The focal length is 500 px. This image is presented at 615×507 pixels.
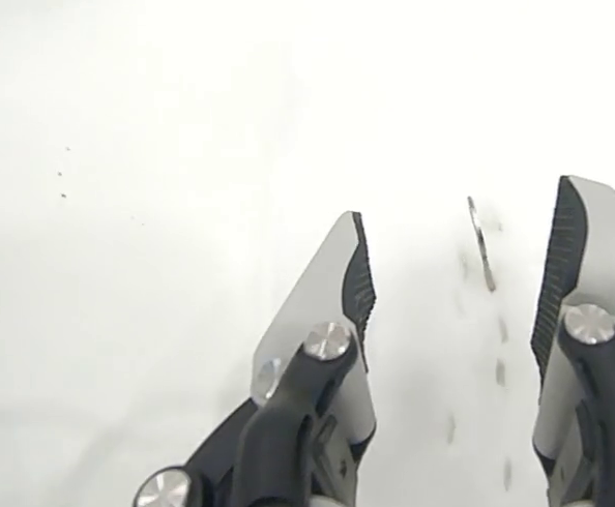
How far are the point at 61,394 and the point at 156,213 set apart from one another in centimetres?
6.9

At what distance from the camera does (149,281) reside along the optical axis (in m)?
0.189

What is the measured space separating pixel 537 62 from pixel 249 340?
0.488ft

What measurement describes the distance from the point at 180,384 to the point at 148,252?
0.157 ft

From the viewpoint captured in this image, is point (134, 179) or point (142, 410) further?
point (134, 179)

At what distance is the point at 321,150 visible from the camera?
0.604 feet

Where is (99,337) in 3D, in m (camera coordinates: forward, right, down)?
(0.189, -0.069, 0.028)

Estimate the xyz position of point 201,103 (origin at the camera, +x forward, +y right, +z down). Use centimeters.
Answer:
(20.1, -4.0, -5.9)

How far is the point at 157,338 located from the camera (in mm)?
183

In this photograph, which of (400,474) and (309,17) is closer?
(400,474)

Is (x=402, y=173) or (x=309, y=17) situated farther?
(x=309, y=17)

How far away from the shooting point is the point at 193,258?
0.613ft

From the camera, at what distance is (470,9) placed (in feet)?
0.604

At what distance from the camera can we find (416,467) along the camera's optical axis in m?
0.152

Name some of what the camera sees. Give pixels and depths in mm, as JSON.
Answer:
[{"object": "key", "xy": [481, 247], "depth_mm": 161}]

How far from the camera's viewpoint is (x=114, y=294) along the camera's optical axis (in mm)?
192

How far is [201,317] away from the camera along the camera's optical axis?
0.593ft

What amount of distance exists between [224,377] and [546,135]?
0.464 ft
